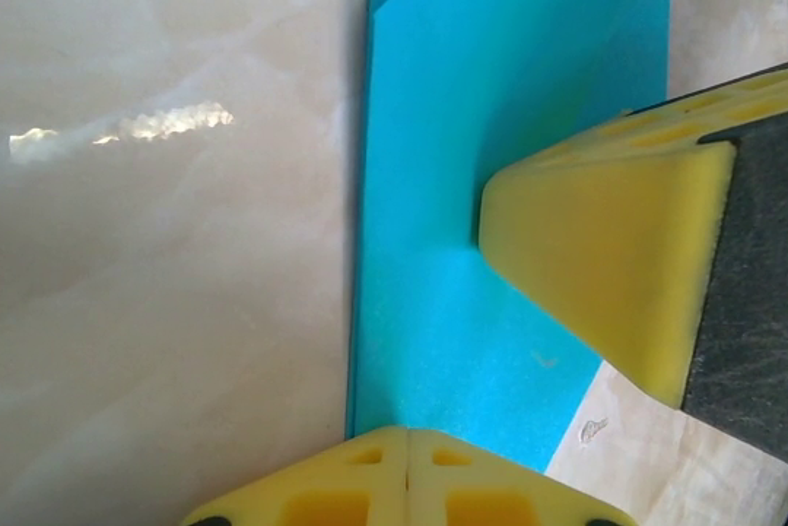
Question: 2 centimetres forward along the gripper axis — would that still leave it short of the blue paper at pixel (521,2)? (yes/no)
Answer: yes

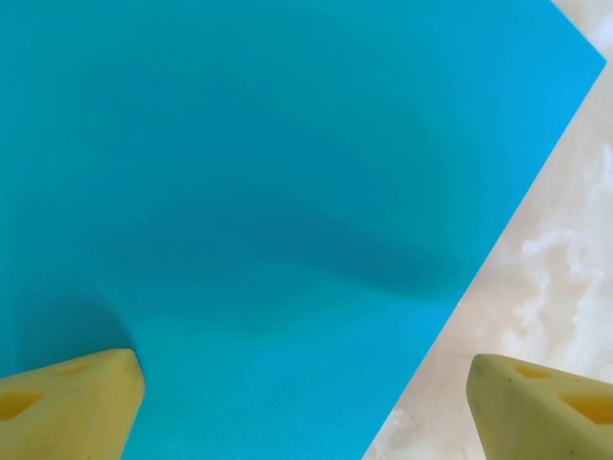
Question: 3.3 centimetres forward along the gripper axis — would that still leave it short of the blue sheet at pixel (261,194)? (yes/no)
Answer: no

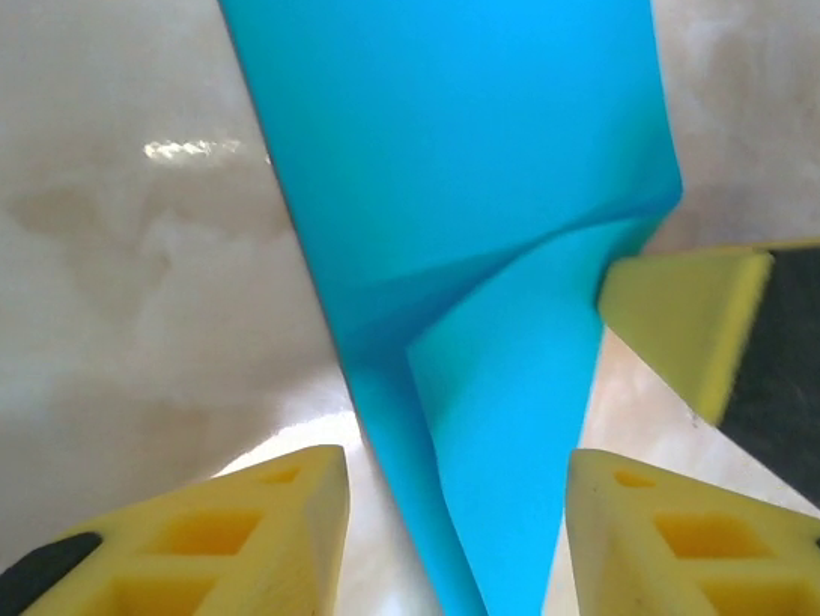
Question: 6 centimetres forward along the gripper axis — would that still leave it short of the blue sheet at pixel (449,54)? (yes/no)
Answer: no

